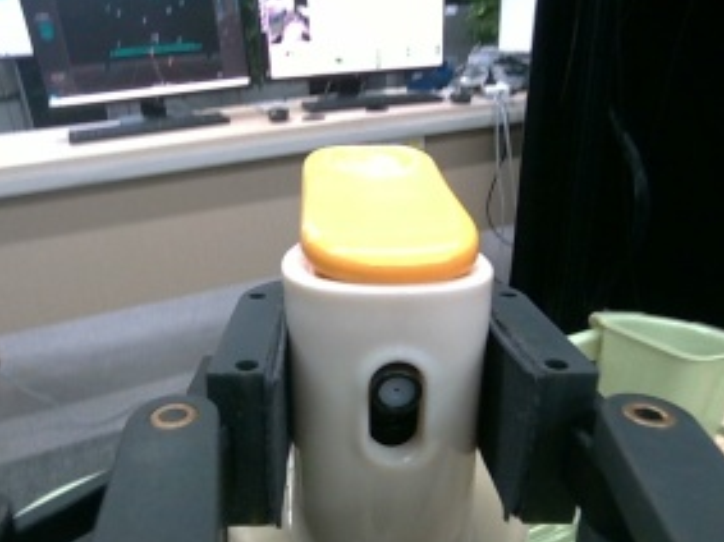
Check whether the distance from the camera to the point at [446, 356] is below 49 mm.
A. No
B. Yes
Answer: A
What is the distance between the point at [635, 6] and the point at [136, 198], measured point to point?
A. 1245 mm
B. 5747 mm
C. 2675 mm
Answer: A
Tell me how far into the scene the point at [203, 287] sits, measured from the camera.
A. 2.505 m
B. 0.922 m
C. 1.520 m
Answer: C
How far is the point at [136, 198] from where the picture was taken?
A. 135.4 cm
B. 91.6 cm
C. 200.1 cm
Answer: A
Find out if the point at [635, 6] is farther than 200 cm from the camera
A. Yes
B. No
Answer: B
